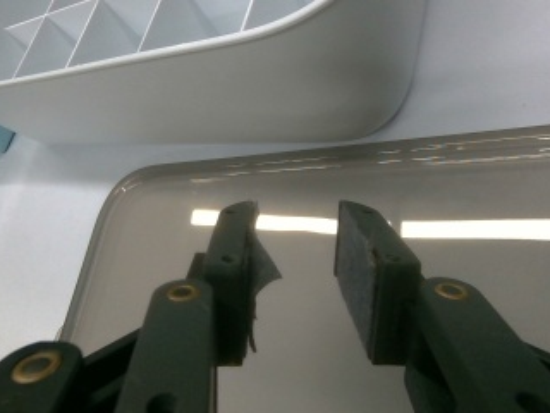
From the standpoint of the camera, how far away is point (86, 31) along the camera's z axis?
21.5 centimetres

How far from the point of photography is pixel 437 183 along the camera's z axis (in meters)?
0.15

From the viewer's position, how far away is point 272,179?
186 millimetres

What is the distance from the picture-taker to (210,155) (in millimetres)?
212

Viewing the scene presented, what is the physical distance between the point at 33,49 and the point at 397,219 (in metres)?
0.26

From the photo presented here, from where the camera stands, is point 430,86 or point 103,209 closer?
point 430,86

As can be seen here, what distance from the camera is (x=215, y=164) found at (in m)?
0.20

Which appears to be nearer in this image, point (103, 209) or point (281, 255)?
point (281, 255)

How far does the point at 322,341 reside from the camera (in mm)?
148

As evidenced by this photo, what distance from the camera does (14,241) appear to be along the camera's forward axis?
272 millimetres

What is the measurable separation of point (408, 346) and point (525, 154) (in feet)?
0.34

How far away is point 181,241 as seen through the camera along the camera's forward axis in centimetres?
19.7

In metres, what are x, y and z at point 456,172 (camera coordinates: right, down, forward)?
(0.071, -0.013, 0.148)

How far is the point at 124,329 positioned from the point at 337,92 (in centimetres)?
15.7

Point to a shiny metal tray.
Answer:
[502,284]

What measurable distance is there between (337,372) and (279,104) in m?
0.11

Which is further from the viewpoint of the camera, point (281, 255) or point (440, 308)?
point (281, 255)

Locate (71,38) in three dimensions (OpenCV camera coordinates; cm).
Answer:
(-14.5, -11.9, 25.9)
